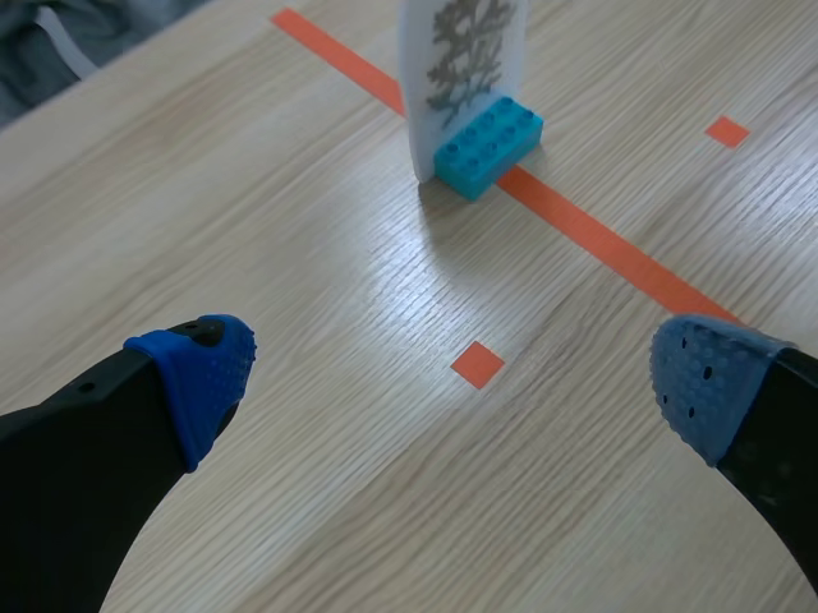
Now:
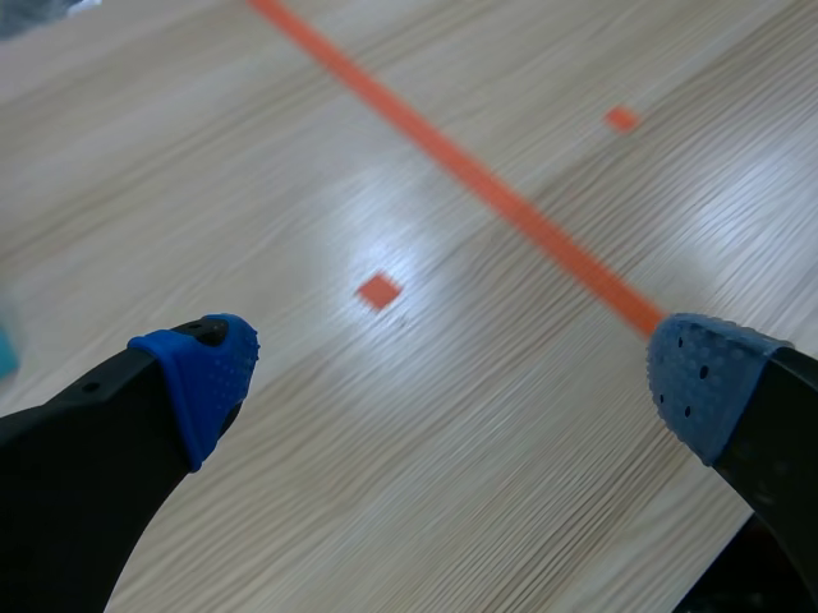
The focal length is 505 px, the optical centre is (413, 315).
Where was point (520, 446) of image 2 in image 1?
[667, 545]
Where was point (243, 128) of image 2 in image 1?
[301, 180]
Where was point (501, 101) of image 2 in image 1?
[584, 123]
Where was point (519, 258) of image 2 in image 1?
[633, 312]
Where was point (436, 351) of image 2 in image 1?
[553, 433]
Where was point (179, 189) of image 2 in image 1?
[241, 258]
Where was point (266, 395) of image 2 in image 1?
[368, 497]
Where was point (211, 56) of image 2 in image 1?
[256, 101]
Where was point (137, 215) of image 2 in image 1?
[200, 291]
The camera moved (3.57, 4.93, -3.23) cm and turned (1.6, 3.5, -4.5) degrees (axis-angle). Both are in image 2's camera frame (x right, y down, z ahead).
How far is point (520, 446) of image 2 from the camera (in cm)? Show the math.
In image 1: (667, 545)
Lens distortion: small
With the camera's turn undone = (667, 545) rotated by (-1.6, -3.5, 4.5) degrees = (614, 574)
Shift in y = 574 - 446 = 128 px
Pixels from centre = 574 - 315 = 259 px
Depth = (focal length * move down - pixels from centre * move ahead) / shift = (505 * 4.93 - 259 * (-3.23)) / 128 = (2489.65 - (-836.57)) / 128 = 3326.22 / 128 = 26.0 cm
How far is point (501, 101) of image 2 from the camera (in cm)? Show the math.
In image 1: (584, 123)
Lens distortion: small
With the camera's turn undone = (584, 123) rotated by (-1.6, -3.5, 4.5) degrees = (562, 155)
Shift in x = 562 - 501 = 61 px
Pixels from centre = 562 - 413 = 149 px
Depth = (focal length * move right - pixels from centre * move ahead) / shift = (505 * 3.57 - 149 * (-3.23)) / 61 = (1802.85 - (-481.27)) / 61 = 2284.12 / 61 = 37.4 cm
